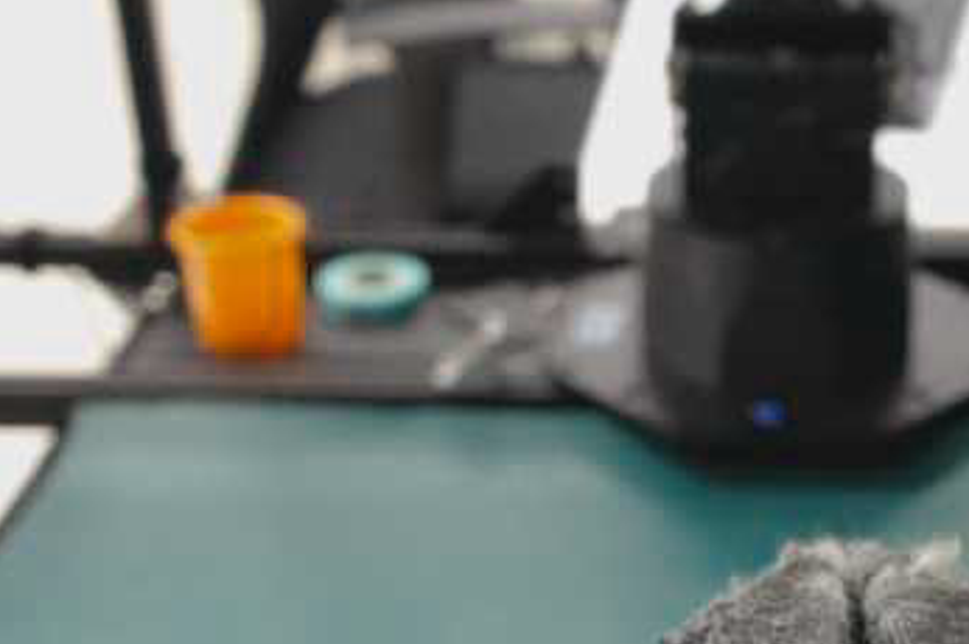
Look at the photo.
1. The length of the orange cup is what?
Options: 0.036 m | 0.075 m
0.075 m
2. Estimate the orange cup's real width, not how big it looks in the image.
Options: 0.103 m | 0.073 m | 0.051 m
0.051 m
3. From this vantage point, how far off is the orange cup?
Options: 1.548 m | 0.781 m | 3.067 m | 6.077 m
0.781 m
